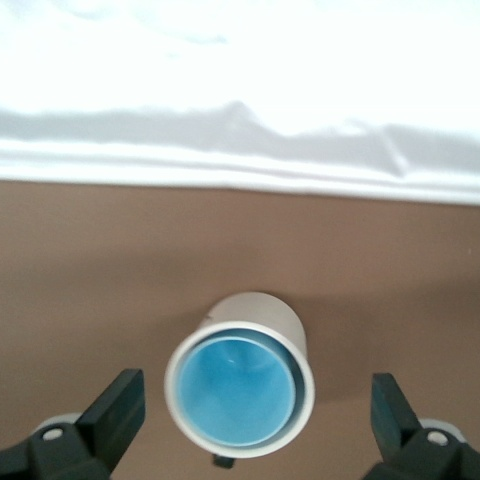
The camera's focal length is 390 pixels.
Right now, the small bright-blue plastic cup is 132 mm from the gripper tips.
